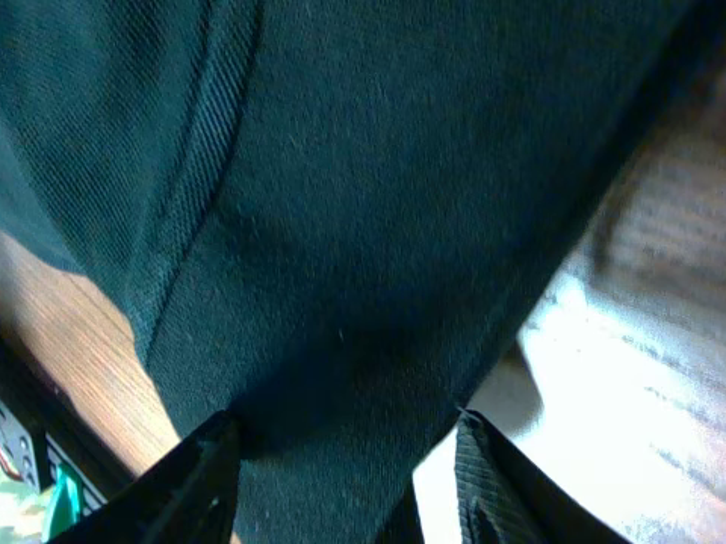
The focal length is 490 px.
**Question:** The spot at pixel (x=705, y=502): less than 15 centimetres from camera? True or false?
**Answer:** true

**Question:** The spot at pixel (x=620, y=38): less than 4 centimetres from camera? True or false?
**Answer:** false

**Question:** The spot at pixel (x=164, y=426): less than 60 centimetres from camera? True or false?
**Answer:** true

**Question:** The spot at pixel (x=608, y=212): less than 4.3 centimetres from camera? True or false?
**Answer:** false

**Question:** The spot at pixel (x=446, y=448): less than 6.5 centimetres from camera? True or false?
**Answer:** false

